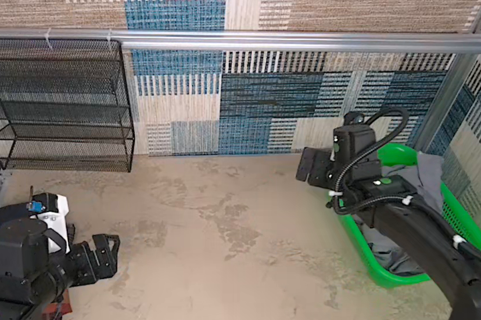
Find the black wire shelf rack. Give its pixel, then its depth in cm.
(79, 117), 116.8 cm
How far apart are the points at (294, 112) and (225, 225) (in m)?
0.36
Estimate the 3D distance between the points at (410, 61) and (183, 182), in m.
0.63
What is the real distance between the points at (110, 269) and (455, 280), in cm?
45.2
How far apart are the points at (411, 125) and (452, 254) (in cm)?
78.5
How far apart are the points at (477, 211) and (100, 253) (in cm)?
88.7
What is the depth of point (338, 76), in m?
1.09
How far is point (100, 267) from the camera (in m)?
0.66
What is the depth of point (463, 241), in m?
0.54
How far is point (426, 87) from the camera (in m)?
1.11
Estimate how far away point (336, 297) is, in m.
0.97
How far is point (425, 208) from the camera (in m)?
0.59
